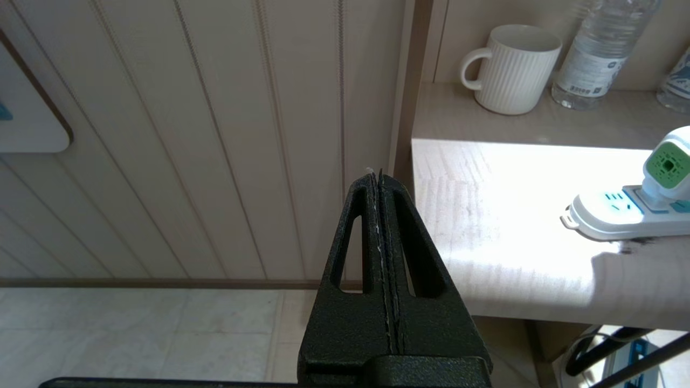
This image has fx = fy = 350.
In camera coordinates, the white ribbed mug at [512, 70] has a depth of 17.9 inches.
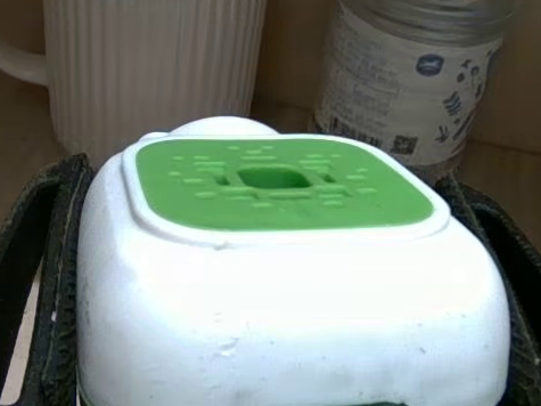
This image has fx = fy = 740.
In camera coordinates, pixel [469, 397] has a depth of 3.1 inches.
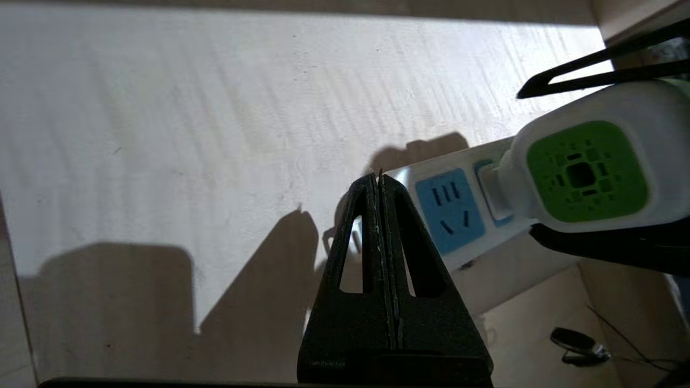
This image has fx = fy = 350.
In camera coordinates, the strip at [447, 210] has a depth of 6.3 inches.
